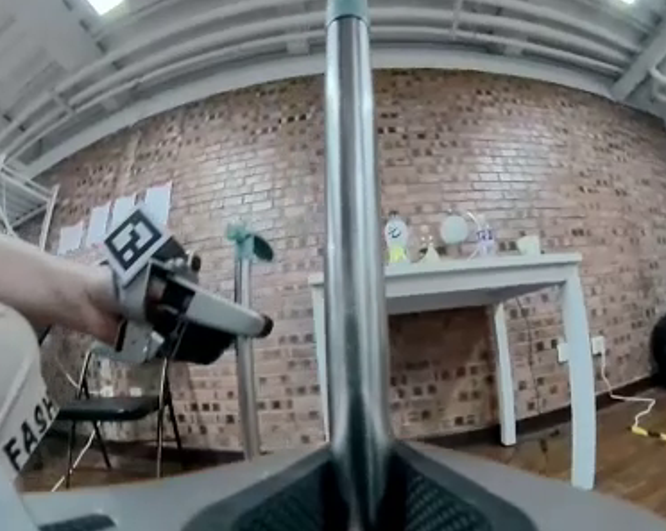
Comparing the spot at (262, 406) and the spot at (380, 129), the more distant object is the spot at (380, 129).
Comparing the spot at (192, 406) and the spot at (505, 453), the more distant object is the spot at (192, 406).
The camera sees the spot at (536, 431) at a depth of 97.4 cm.
Taking depth into account, the spot at (439, 381) and the spot at (380, 129) are 148.0 cm apart.
Measured from the camera, the spot at (600, 422) is 82.6 cm away.
